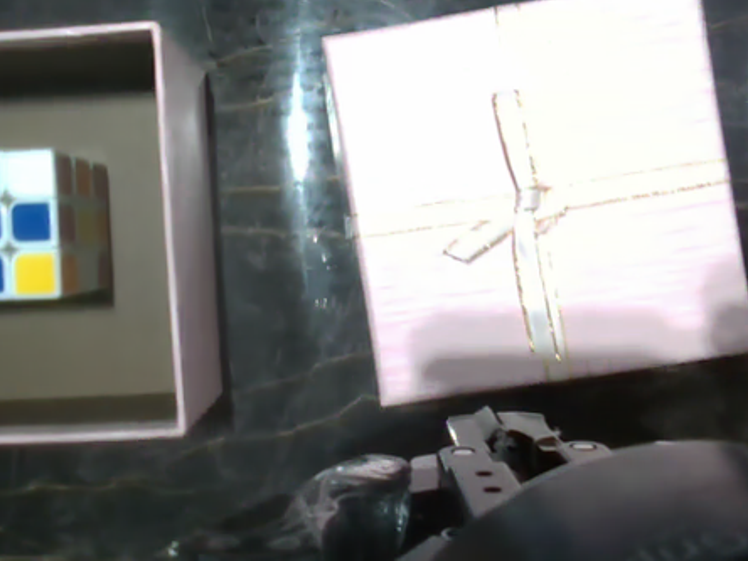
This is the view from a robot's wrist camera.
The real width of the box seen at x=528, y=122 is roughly 15.1 centimeters.
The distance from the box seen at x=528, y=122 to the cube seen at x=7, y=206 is 20.2 centimeters.
